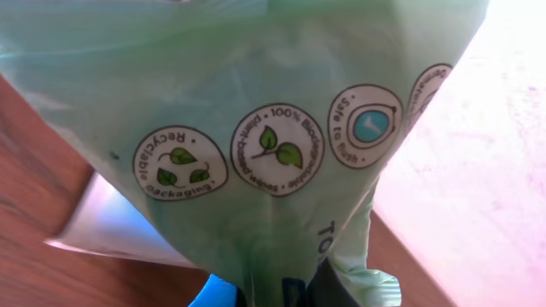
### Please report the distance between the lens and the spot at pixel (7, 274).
118mm.

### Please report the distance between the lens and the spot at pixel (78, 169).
136mm.

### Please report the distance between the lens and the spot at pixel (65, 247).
131mm.

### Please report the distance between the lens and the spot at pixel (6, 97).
119mm.

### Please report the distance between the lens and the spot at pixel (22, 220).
121mm.

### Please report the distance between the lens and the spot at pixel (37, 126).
126mm.

